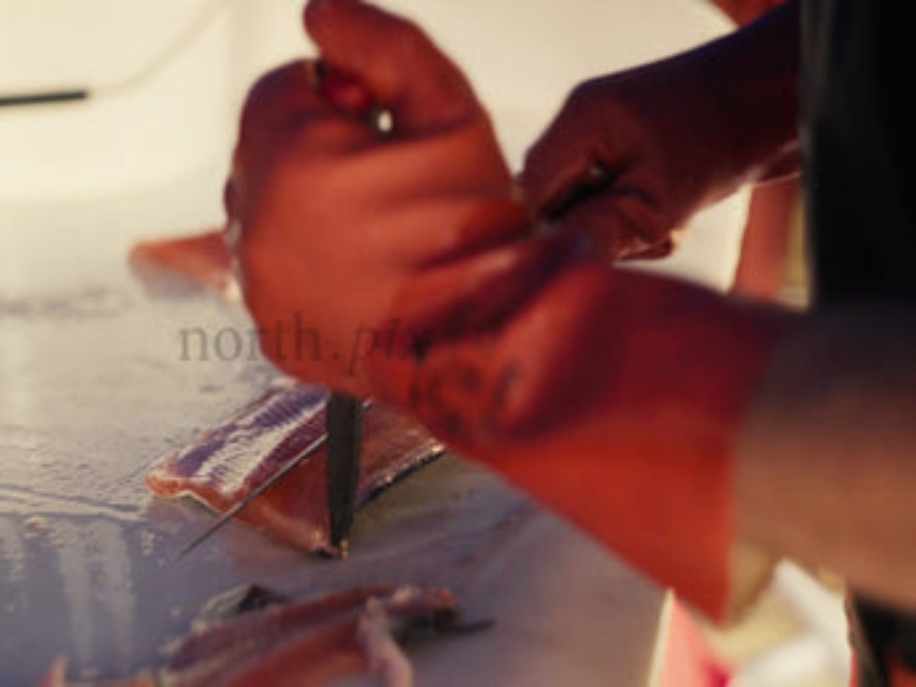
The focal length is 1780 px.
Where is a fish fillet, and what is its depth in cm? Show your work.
Pixel: (274, 446)
Opposite edges: (147, 478), (439, 446)
Span in the image = √((439 − 147)² + (478 − 446)²) = 294 px
Actual span ≈ 14.8 cm
Distance from the camera = focal length × actual span / span in the image = 1780 × 14.8 / 294 = 89.6 cm
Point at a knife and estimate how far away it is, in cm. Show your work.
Pixel: (343, 465)
Opposite edges: (341, 555), (343, 393)
Span in the image = √((343 − 341)² + (555 − 393)²) = 162 px
Actual span ≈ 7.6 cm
Distance from the camera = focal length × actual span / span in the image = 1780 × 7.6 / 162 = 83.5 cm
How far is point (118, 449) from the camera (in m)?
0.949
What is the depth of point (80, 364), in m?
1.059
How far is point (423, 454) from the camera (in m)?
0.909
